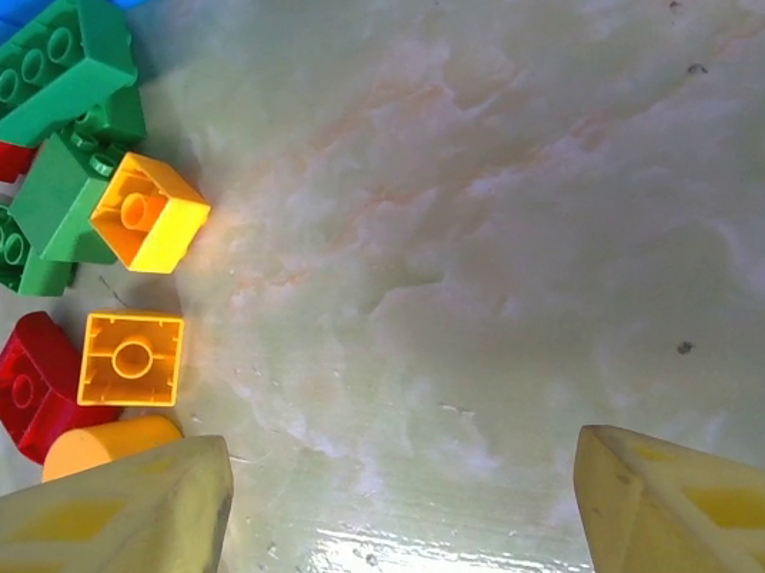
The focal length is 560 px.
- If this photo were flipped left-to-right, would the small red lego at pixel [32, 385] be to the left or right of the orange lego at pixel [149, 217]?
- Right
- If the camera panned right, would the orange lego at pixel [149, 217]'s distance from the centre of the view grow?
- Yes
